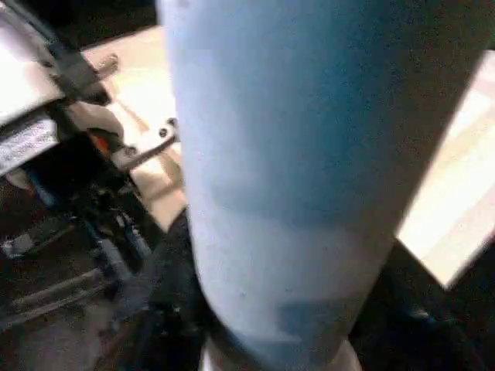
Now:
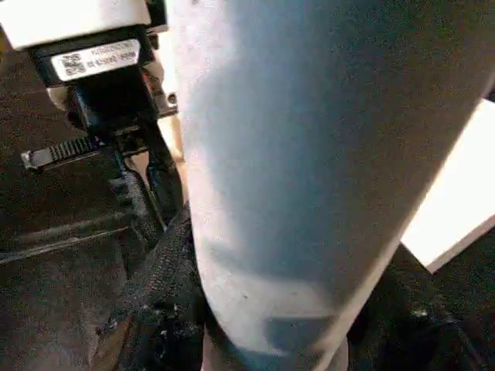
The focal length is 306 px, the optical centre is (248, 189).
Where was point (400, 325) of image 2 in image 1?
on the gripper
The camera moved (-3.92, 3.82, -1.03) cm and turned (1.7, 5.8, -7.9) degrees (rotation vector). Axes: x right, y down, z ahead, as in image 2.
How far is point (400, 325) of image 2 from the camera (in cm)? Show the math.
Same point in image 1: it moves with the camera, so can't triangulate
Depth ≈ 7.0 cm
